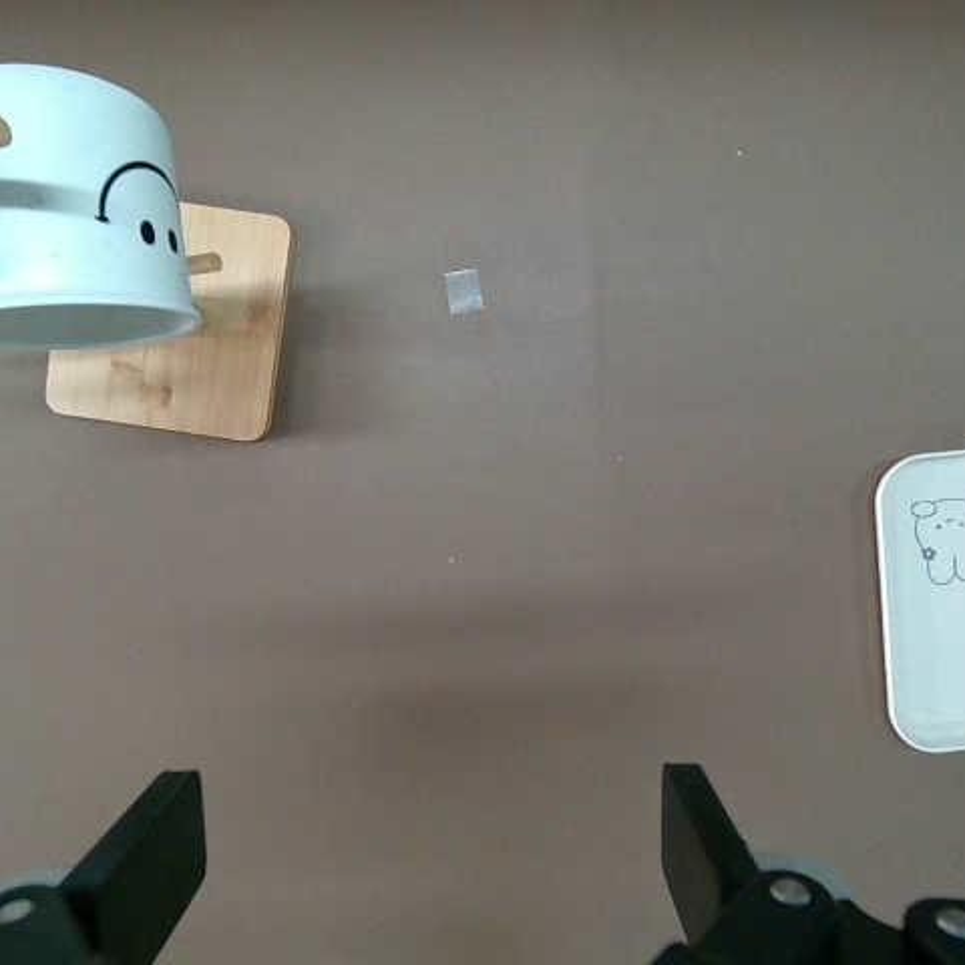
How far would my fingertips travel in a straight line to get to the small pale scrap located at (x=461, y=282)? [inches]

17.4 inches.

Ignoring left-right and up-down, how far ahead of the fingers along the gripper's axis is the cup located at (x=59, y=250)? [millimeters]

119 millimeters.

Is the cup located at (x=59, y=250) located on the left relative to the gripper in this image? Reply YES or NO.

YES.

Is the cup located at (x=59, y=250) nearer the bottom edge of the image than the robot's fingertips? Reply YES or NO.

NO.

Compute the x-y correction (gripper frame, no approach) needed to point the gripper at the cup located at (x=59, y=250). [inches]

5.5 inches left, 5.4 inches up.

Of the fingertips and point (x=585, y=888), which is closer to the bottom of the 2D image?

Point (x=585, y=888).

